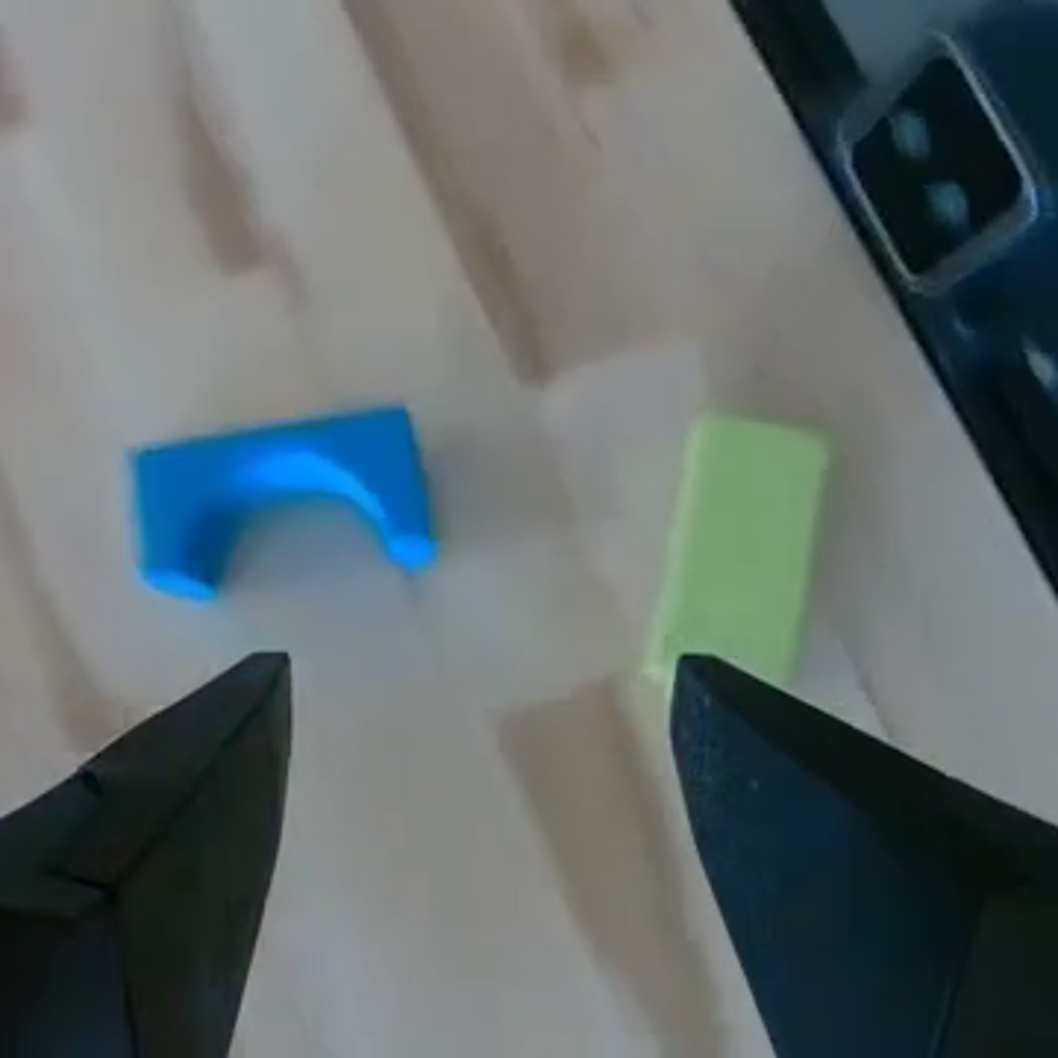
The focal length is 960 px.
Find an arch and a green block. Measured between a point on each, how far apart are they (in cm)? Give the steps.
Arch: at (286, 454), depth ≈ 19.9 cm
Green block: at (733, 545), depth ≈ 20.9 cm
Difference across the image ≈ 9.9 cm
Depth difference = 20.9 - 19.9 = 1.0 cm
Straight-line distance = √(difference across the image² + depth difference²) = √(9.9² + 1.0²) = 10.0 cm
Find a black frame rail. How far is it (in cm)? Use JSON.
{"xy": [994, 383], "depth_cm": 22.4}
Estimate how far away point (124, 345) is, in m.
0.237
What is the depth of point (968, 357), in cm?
22.5
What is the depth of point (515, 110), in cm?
24.4
